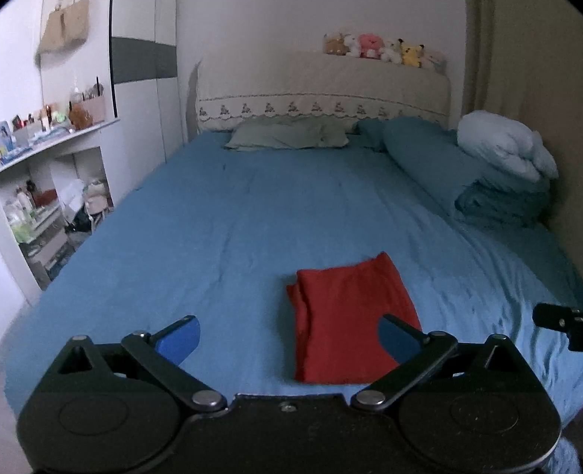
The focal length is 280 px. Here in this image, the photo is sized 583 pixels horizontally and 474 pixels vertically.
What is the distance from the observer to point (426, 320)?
1.510ft

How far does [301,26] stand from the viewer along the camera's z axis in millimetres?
1522

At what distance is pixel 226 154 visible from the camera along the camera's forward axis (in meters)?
1.328

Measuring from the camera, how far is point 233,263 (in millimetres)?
601

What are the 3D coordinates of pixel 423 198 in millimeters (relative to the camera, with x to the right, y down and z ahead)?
(479, -144, 919)

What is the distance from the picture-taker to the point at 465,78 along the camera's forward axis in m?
1.283

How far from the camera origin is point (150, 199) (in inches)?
34.59

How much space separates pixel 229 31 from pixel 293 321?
78.43 inches

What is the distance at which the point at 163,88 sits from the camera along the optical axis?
1428mm

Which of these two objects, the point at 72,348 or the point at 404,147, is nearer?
the point at 72,348

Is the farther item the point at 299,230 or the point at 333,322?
the point at 299,230

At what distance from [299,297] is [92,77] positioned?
55.22 inches

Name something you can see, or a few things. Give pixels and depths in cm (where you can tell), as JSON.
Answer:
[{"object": "long blue bolster", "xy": [430, 163], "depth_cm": 96.6}, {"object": "pale green pillow", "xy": [285, 135], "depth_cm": 144.2}, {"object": "cream headboard", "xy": [322, 93], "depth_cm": 166.0}, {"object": "folded red cloth garment", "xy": [348, 324], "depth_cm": 45.7}, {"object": "beige bag", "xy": [63, 23]}, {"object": "wide bed", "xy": [254, 219], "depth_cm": 77.0}]

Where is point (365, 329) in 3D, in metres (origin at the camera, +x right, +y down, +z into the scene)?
(0.129, 0.158, 0.445)

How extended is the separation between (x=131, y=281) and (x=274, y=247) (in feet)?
1.127

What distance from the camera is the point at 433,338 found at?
91mm

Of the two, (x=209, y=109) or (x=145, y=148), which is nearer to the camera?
(x=145, y=148)

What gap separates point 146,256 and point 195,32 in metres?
1.826
